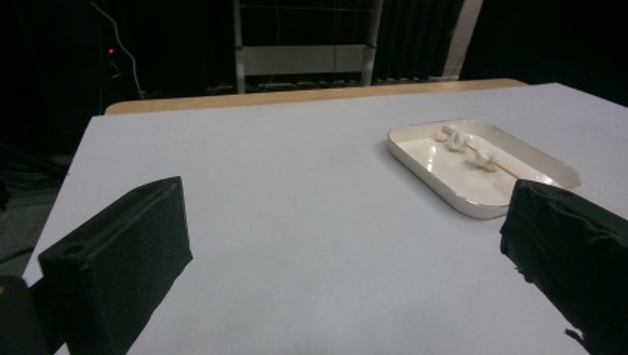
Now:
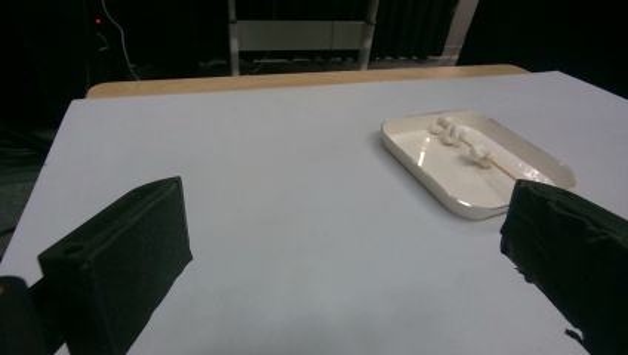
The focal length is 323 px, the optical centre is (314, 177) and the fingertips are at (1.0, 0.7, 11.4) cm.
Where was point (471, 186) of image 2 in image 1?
[478, 187]
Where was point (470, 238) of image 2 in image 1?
[478, 237]
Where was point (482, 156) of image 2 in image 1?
[487, 159]
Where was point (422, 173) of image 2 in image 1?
[430, 177]
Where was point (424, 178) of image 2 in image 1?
[432, 181]
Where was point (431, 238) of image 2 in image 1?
[441, 236]
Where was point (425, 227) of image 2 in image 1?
[435, 226]
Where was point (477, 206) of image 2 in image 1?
[486, 204]
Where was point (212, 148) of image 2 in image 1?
[224, 158]
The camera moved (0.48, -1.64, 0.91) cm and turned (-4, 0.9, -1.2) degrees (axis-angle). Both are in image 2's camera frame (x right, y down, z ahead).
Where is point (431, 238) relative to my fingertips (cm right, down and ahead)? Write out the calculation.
Match in image 1: (441, 236)
Lens distortion: small
With the camera's turn undone = (441, 236) rotated by (4, -0.9, 1.2) degrees = (433, 215)
Shift in y = 215 - 238 = -23 px
Pixels from centre = 215 - 177 = 38 px
Depth = (focal length * move down - pixels from centre * move ahead) / shift = (323 * (-1.64) - 38 * 0.91) / (-23) = (-529.72 - 34.58) / (-23) = -564.3 / (-23) = 24.5 cm
Right of the camera = (x - centre x) * depth / focal length = (431 - 314) * 24.5 / 323 = 8.9 cm
Down from the camera = (y - centre y) * depth / focal length = (238 - 177) * 24.5 / 323 = 4.6 cm
Offset = (right, down, depth) - fingertips = (8.9, 4.6, 24.5) - (1.0, 0.7, 11.4) = (7.9, 3.9, 13.1) cm
Between the fingers? no
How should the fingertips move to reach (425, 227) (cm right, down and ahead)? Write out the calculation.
Match in image 1: (435, 226)
Lens distortion: small
With the camera's turn undone = (435, 226) rotated by (4, -0.9, 1.2) degrees = (427, 205)
Shift in y = 205 - 227 = -22 px
Pixels from centre = 205 - 177 = 28 px
Depth = (focal length * move down - pixels from centre * move ahead) / shift = (323 * (-1.64) - 28 * 0.91) / (-22) = (-529.72 - 25.48) / (-22) = -555.2 / (-22) = 25.2 cm
Right of the camera = (x - centre x) * depth / focal length = (425 - 314) * 25.2 / 323 = 8.7 cm
Down from the camera = (y - centre y) * depth / focal length = (227 - 177) * 25.2 / 323 = 3.9 cm
Offset = (right, down, depth) - fingertips = (8.7, 3.9, 25.2) - (1.0, 0.7, 11.4) = (7.7, 3.2, 13.8) cm
Between the fingers? no
